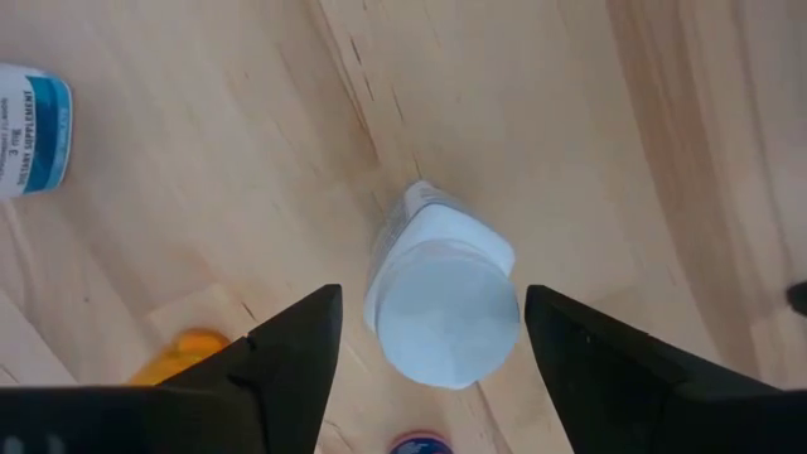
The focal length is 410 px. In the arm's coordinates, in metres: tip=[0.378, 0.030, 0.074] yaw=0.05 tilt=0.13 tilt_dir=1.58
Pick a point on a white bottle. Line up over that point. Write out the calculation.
White bottle: pixel (441, 303)
Spot straight below the gripper: (439, 298)
Error right in the picture ≈ 0.000 m
Error up in the picture ≈ 0.001 m
Picture right, in the arm's axes = (cos(yaw), sin(yaw)) = (cos(0.05), sin(0.05)) = (0.999, 0.050)
Picture up, in the arm's axes = (-sin(yaw), cos(yaw)) = (-0.050, 0.999)
Move = error right × picture right + error up × picture up = 0.000 × (0.999, 0.050) + 0.001 × (-0.050, 0.999) = (0.000, 0.001) m
New position = tip + move = (0.378, 0.030) + (0.000, 0.001) = (0.378, 0.031) m
Distance to move = √(0.000² + 0.001²) = 0.001 m
Lined up to begin with (within 0.02 m)? 0.001 < 0.02, so yes
